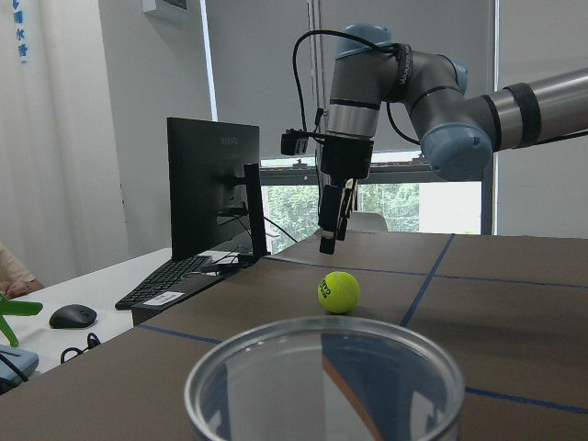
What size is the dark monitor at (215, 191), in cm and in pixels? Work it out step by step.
Physical size ≈ 31.2 cm
Endpoints: (213, 121), (218, 244)
Apparent size = √((218 − 213)² + (244 − 121)²) = 123 px
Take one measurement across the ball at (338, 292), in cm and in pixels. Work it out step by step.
Physical size ≈ 6.6 cm
Endpoints: (318, 292), (359, 292)
Apparent size = 359 − 318 = 41 px
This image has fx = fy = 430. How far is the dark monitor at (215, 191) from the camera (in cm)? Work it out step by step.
Distance from the camera = focal length × physical size ÷ apparent size = 430 × 31.2 ÷ 123 = 109.1 cm
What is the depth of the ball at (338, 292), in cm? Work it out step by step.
Distance from the camera = focal length × physical size ÷ apparent size = 430 × 6.6 ÷ 41 = 69.2 cm
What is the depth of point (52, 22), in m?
2.110
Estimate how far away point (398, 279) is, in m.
0.843
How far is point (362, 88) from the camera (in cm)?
57.4
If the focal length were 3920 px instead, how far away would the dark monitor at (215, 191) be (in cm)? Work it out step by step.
Distance from the camera = focal length × physical size ÷ apparent size = 3920 × 31.2 ÷ 123 = 994.3 cm
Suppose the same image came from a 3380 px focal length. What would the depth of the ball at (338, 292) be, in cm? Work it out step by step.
Distance from the camera = focal length × physical size ÷ apparent size = 3380 × 6.6 ÷ 41 = 544.1 cm
